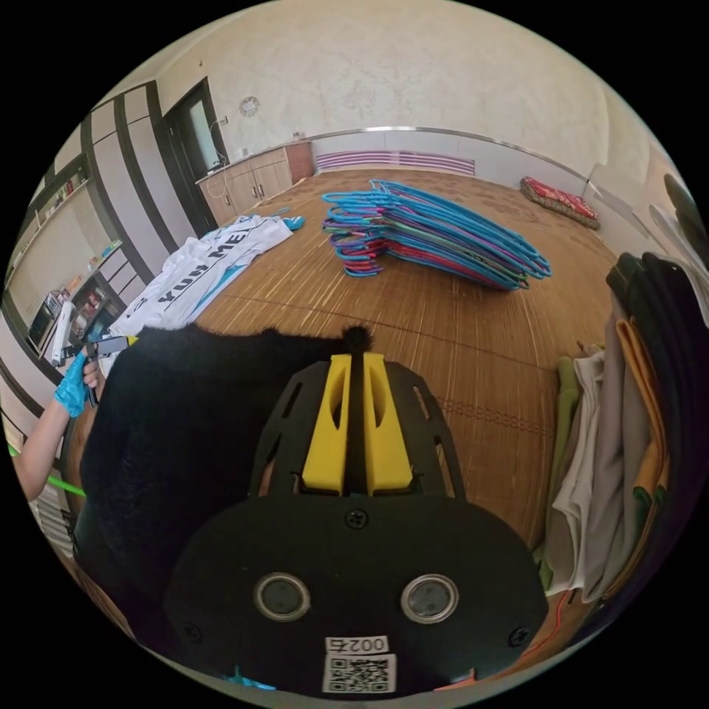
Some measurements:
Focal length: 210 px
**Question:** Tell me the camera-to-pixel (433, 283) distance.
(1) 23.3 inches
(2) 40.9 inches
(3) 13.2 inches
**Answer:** (3)

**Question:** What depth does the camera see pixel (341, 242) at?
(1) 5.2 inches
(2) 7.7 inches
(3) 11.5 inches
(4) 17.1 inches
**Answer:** (3)

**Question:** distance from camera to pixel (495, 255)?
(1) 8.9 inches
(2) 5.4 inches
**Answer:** (1)

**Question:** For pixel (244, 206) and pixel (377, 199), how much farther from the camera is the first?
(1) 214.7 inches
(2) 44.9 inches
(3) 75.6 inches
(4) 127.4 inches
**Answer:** (2)

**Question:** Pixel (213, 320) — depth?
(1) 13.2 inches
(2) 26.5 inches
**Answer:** (1)

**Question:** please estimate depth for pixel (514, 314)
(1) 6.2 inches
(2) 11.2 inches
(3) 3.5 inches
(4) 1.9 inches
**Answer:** (2)

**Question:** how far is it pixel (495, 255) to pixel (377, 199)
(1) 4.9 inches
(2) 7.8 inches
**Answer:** (2)

